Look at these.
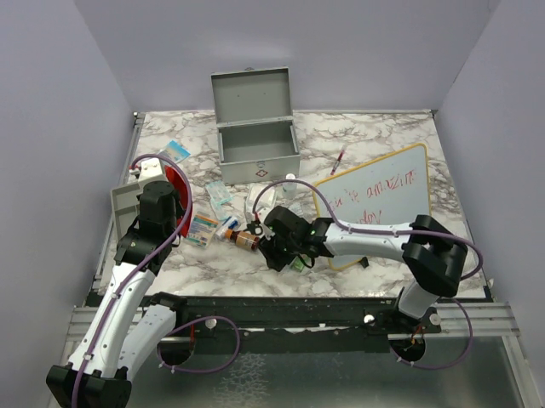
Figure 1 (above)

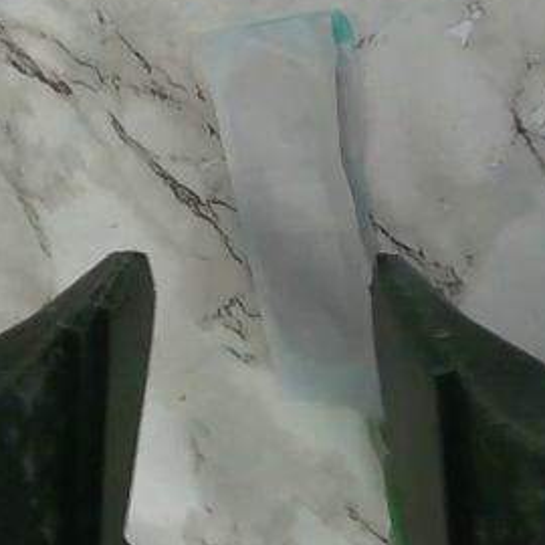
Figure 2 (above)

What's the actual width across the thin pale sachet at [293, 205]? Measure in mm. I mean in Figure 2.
29 mm
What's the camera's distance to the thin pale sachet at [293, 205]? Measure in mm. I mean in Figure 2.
176 mm
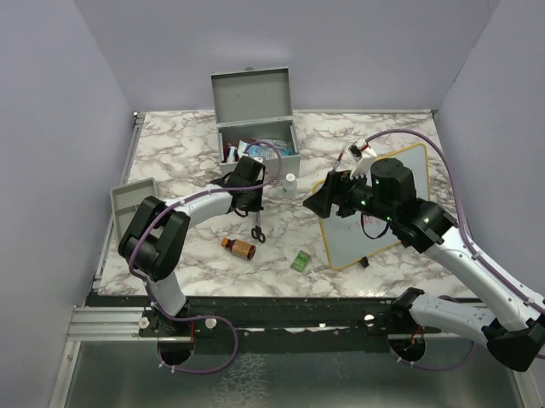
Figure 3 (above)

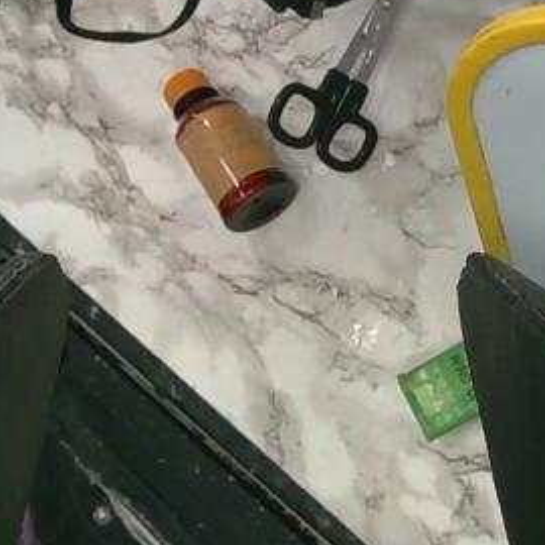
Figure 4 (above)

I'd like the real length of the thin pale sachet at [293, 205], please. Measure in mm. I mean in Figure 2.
91 mm
